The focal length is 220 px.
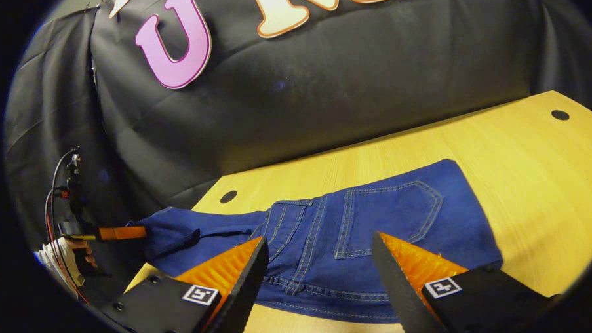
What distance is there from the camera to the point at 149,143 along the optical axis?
2.029 ft

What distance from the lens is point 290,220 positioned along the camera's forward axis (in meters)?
0.313

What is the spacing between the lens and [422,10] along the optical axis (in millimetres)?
241

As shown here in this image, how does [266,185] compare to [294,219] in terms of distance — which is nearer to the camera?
[294,219]

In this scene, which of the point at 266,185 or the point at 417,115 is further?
the point at 266,185

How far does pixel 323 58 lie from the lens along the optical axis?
0.360 m

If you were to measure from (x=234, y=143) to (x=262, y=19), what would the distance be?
360 millimetres

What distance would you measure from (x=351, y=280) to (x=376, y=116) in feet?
1.206

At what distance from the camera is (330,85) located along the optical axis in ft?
1.288

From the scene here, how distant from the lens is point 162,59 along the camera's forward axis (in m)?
0.417

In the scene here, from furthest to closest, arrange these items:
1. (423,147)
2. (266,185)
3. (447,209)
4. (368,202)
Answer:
(266,185)
(423,147)
(368,202)
(447,209)

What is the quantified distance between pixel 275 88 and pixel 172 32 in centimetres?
34.7

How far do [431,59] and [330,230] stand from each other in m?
0.403

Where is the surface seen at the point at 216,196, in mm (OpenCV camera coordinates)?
(-236, 102, 582)

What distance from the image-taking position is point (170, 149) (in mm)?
615

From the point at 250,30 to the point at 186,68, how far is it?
0.200 metres

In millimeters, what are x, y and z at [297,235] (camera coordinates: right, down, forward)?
(0, 108, 273)

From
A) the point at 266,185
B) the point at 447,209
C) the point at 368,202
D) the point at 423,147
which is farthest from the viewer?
the point at 266,185

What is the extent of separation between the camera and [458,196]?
0.572 feet

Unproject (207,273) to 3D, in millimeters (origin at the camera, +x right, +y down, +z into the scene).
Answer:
(-51, 68, 96)

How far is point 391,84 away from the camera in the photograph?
35.9cm

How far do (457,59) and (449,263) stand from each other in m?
0.439
